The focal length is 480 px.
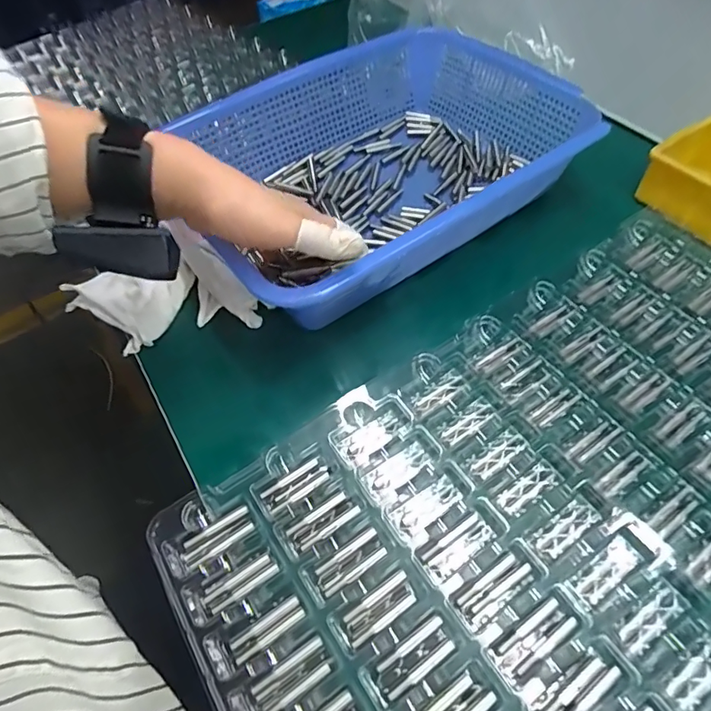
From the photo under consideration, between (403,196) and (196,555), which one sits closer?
(196,555)

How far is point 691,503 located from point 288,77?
499 millimetres

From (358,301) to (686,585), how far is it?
0.939 ft

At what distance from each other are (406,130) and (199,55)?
32.8 centimetres

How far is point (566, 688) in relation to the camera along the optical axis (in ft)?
0.815

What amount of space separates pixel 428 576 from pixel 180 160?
28.6 centimetres

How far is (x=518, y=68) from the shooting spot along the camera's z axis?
0.495m

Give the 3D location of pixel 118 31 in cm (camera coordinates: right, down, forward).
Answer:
(-36.7, -50.1, 75.0)

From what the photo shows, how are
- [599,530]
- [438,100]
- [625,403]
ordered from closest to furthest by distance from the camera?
[599,530]
[625,403]
[438,100]

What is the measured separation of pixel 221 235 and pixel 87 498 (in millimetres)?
640

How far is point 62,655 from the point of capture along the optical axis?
0.841 ft

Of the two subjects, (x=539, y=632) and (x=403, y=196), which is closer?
(x=539, y=632)

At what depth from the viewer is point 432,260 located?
0.431 m

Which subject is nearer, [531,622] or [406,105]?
[531,622]

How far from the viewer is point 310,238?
307 millimetres

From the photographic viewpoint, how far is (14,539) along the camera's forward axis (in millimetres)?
235

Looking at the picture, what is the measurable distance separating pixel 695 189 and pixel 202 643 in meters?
0.517

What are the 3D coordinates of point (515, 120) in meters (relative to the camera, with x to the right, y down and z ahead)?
(0.168, -0.247, 0.509)

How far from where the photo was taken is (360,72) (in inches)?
20.96

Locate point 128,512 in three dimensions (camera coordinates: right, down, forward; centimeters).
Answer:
(-37.4, 25.9, 79.7)

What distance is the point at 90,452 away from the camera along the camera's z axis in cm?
75.6

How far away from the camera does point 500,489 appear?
1.035 feet

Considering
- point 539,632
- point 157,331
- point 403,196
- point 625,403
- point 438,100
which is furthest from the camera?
point 438,100
